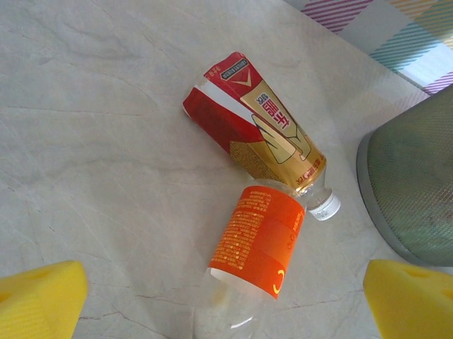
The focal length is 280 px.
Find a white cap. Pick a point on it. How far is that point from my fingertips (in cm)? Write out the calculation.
Where the fingertips would meet: pixel (224, 275), depth ≈ 9.3 cm
White cap: pixel (329, 207), depth ≈ 27.0 cm
Ahead = object depth - fingertip depth = 27.0 - 9.3 = 17.7 cm
Right of the fingertips ≈ 10.3 cm
Down from the fingertips ≈ 0.1 cm
Distance = sqrt(ahead^2 + right^2 + down^2) = sqrt(17.7^2 + 10.3^2 + 0.1^2) = 20.5 cm
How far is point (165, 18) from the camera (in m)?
0.314
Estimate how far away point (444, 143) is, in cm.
28.1
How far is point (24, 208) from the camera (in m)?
0.193
